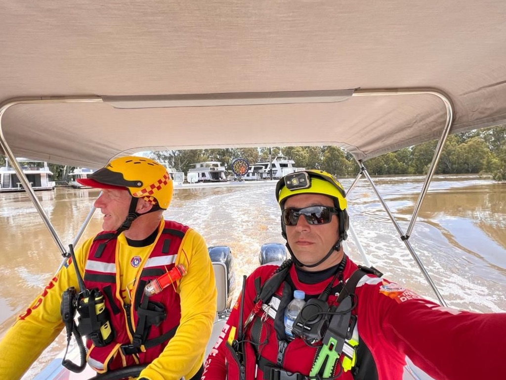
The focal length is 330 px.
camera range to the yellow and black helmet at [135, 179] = 1016 mm
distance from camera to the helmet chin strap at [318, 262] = 940 mm
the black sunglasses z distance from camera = 989 mm
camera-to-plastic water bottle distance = 889 mm
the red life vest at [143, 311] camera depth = 954 mm
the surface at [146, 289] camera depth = 960 mm
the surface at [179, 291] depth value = 1018 mm
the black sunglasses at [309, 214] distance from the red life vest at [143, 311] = 561 mm
